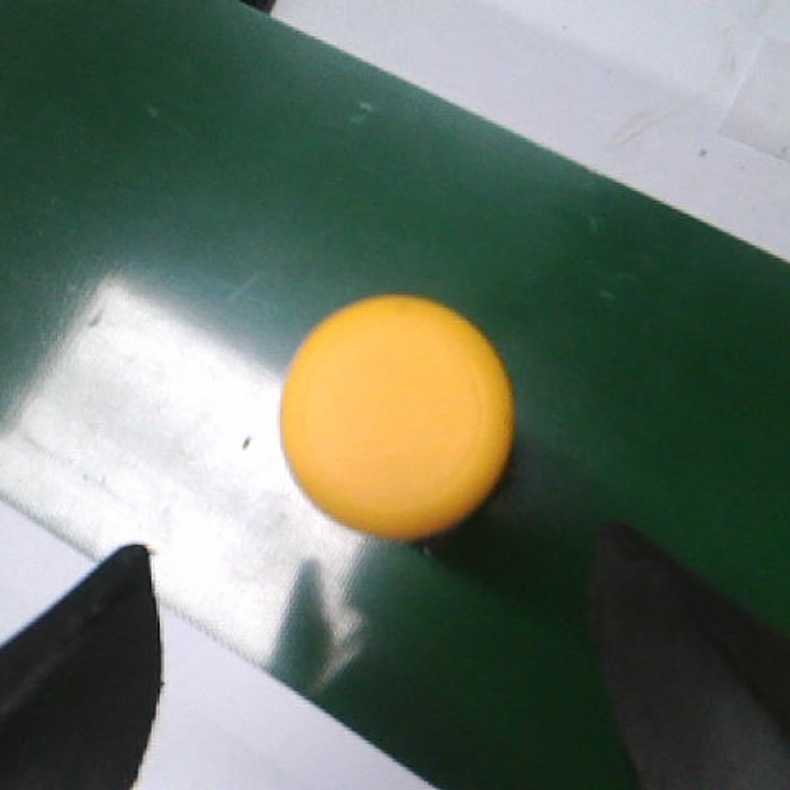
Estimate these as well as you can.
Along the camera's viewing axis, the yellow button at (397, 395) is 126 millimeters out.
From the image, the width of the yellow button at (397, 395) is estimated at 37 millimeters.
